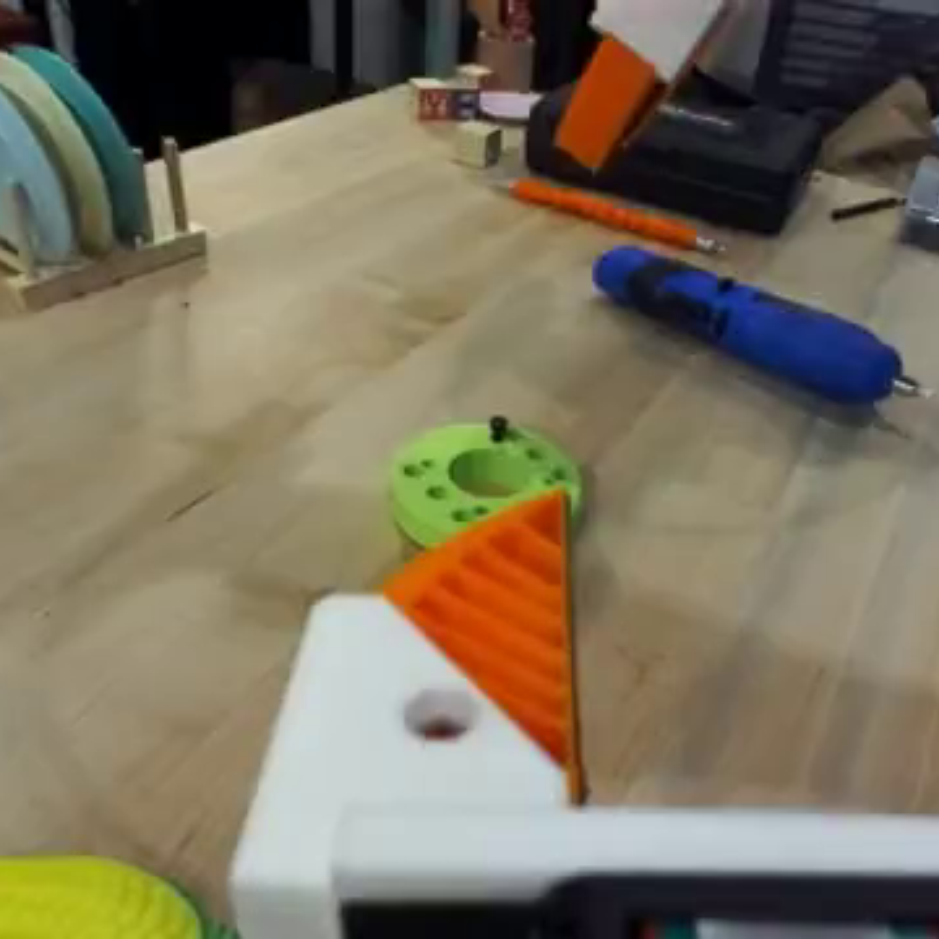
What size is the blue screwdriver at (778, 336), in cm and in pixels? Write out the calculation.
Actual size ≈ 22.4 cm
Edges: (596, 263), (928, 396)
Size in the image = √((928 - 596)² + (396 - 263)²) = 358 px
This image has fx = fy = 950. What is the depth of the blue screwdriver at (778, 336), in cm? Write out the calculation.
Distance from the camera = focal length · actual size / size in the image = 950 · 22.4 / 358 = 59.4 cm
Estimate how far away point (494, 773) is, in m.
0.123
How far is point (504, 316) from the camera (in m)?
0.607
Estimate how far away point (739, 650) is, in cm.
39.4
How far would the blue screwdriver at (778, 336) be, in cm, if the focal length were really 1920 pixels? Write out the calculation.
Distance from the camera = focal length · actual size / size in the image = 1920 · 22.4 / 358 = 120.1 cm
